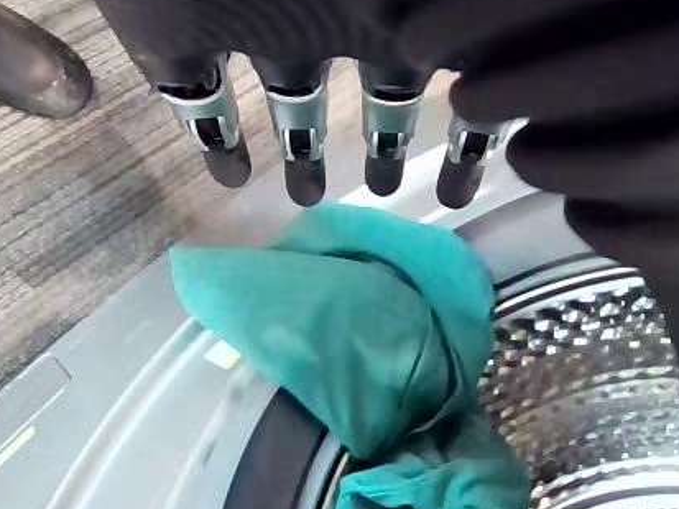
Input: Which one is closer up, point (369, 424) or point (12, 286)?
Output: point (369, 424)
